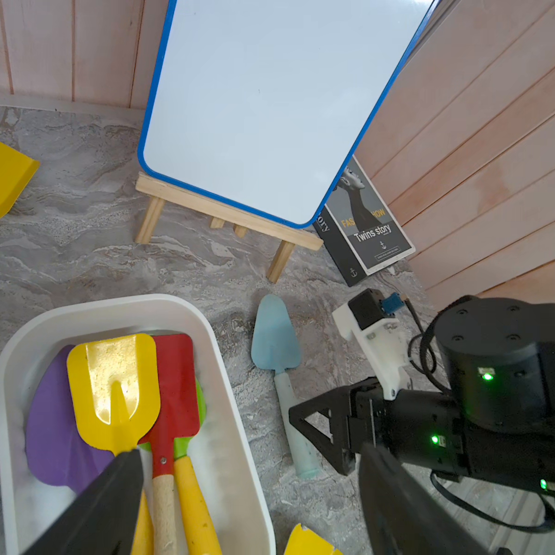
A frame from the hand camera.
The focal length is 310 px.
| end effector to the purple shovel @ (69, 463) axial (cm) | 9.8 |
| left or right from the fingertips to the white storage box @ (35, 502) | left |
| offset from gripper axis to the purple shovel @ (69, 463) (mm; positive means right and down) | [-144, 143] |
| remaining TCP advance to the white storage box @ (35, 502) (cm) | 7.6 |
